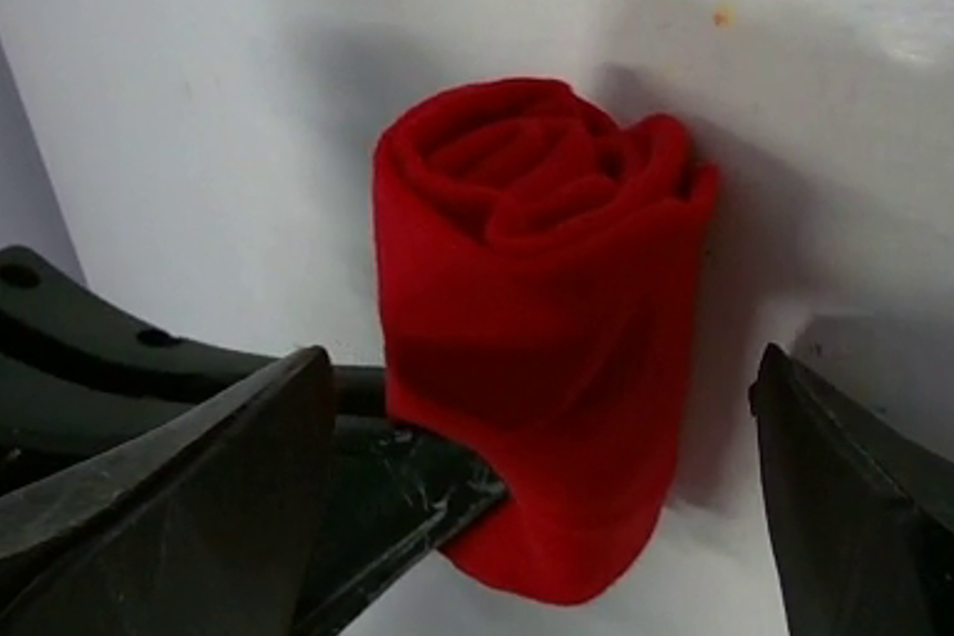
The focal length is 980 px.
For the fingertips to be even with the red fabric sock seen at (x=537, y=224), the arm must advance 0.6 cm.
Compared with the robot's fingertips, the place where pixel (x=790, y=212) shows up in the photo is higher.
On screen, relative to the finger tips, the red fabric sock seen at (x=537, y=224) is higher.
